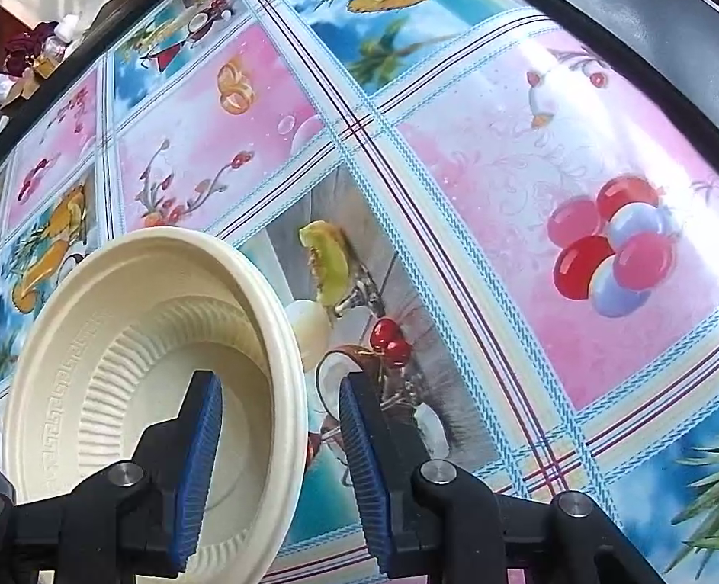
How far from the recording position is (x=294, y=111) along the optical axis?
206 millimetres

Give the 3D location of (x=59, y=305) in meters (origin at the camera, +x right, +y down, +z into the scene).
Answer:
(-0.116, 0.007, 0.157)

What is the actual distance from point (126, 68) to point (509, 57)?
0.304 m

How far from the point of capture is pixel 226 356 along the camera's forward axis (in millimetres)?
169

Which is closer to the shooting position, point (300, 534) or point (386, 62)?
point (300, 534)

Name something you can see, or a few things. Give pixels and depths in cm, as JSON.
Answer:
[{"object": "fruit-print tablecloth", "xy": [608, 166], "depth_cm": 13.5}, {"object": "cream ribbed plastic bowl", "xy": [150, 387], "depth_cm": 17.6}]

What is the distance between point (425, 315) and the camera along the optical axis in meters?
0.149

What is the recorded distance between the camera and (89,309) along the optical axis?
6.37 inches

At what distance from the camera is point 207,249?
137 millimetres

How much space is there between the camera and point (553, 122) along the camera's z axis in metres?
0.147

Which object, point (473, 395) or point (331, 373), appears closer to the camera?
point (473, 395)

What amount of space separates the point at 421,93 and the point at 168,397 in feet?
0.521

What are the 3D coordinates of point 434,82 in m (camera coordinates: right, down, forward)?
(0.033, -0.083, 0.175)

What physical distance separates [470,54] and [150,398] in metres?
0.193

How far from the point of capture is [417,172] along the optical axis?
0.166m

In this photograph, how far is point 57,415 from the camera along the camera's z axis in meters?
0.160

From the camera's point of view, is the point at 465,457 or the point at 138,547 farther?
the point at 465,457

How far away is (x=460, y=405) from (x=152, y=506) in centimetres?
9.2
